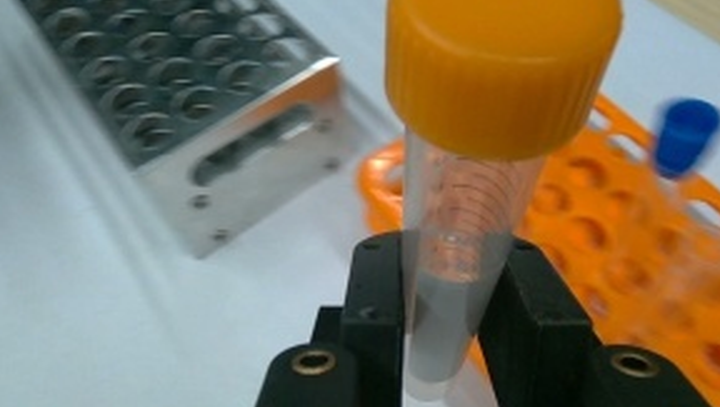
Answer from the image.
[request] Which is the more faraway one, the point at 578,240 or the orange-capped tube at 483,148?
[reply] point at 578,240
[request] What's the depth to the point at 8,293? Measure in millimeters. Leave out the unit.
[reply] 285
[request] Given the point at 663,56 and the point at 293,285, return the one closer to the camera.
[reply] point at 293,285
